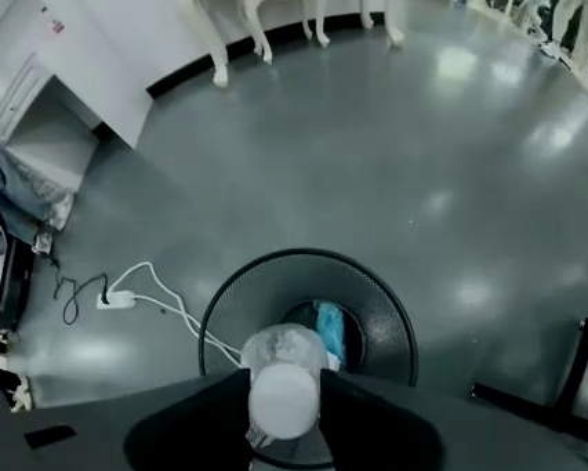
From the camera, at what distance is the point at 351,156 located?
0.62 m

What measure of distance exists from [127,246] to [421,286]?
979mm

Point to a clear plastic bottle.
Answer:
[287, 350]

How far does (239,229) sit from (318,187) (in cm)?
25.6

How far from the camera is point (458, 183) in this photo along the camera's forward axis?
1.702 ft

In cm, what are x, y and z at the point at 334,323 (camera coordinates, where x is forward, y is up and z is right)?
(41.0, -18.5, 8.8)

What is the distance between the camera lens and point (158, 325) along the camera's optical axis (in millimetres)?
519

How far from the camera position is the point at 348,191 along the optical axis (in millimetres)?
572

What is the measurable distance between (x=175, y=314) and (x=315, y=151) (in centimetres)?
65.4

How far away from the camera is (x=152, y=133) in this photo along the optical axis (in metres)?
0.99

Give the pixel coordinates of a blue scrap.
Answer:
(329, 325)

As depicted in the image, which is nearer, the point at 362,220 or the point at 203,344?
the point at 203,344

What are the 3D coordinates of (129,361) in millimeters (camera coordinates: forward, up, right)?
(486, -390, -541)

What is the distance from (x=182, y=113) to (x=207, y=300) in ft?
3.32

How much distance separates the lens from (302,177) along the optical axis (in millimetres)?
622

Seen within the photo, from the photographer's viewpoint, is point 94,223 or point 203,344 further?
point 94,223

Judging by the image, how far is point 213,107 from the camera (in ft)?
3.02

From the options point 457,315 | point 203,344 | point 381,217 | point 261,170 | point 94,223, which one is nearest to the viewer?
point 203,344

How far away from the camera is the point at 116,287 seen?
607 millimetres
